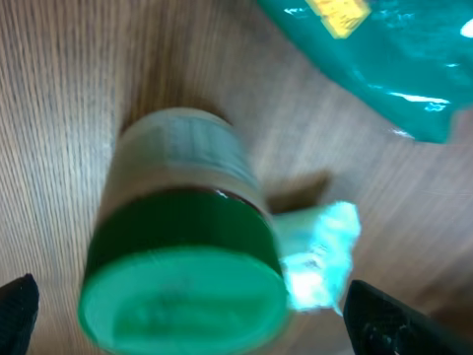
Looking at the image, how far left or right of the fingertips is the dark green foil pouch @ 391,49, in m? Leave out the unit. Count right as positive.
+0.076
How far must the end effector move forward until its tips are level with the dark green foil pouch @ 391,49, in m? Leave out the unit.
0.058
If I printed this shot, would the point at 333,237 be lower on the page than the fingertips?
no
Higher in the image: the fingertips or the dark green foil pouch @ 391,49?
the dark green foil pouch @ 391,49
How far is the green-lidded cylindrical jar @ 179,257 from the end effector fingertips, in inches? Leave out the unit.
0.9
